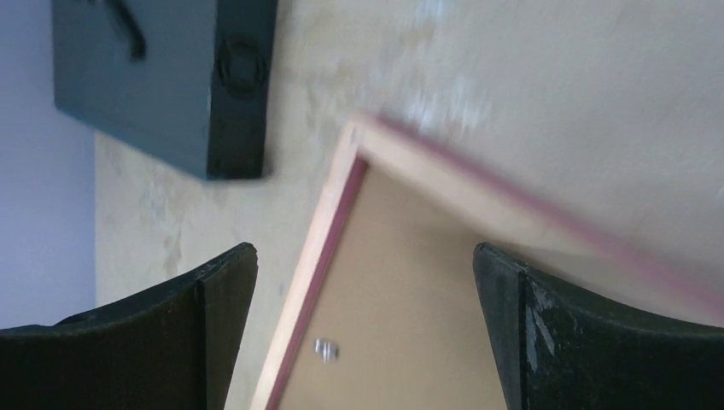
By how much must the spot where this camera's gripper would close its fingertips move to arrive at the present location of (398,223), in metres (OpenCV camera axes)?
(0.017, -0.009, 0.049)

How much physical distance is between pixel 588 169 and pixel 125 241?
0.545 meters

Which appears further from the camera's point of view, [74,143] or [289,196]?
[74,143]

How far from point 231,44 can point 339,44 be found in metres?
0.073

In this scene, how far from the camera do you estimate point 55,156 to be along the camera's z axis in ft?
1.812

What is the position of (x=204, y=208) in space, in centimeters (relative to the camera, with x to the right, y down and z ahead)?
(-15.1, -0.2, 34.0)

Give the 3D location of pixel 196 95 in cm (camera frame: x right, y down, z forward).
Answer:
(-11.3, -7.6, 24.2)

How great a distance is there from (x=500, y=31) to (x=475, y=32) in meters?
0.011

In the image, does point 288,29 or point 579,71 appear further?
point 288,29

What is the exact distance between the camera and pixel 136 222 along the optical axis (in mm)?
460

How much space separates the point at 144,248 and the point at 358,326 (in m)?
0.348

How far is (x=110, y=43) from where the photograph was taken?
340 mm

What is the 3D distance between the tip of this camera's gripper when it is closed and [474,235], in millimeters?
55

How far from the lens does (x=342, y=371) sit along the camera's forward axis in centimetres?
23.6

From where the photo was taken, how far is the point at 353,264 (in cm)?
22.3

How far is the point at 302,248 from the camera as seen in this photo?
0.246 metres

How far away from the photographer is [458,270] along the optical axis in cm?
17.8

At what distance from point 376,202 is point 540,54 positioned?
0.346 ft

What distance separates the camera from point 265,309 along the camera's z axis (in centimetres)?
29.0

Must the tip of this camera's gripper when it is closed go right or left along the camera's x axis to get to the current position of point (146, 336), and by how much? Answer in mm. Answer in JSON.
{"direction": "left", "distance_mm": 44}

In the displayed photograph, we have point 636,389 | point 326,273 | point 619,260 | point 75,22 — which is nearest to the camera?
point 636,389

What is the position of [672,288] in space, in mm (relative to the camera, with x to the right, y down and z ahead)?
(104, 26, 125)

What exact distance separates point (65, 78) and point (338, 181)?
18.17 inches

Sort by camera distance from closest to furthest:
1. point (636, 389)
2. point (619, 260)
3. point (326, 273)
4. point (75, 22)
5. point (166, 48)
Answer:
point (636, 389), point (619, 260), point (326, 273), point (166, 48), point (75, 22)

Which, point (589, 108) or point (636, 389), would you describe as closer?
point (636, 389)

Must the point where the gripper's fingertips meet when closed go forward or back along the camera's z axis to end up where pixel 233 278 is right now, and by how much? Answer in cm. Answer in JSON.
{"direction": "back", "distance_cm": 2.7}

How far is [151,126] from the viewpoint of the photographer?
0.965 feet
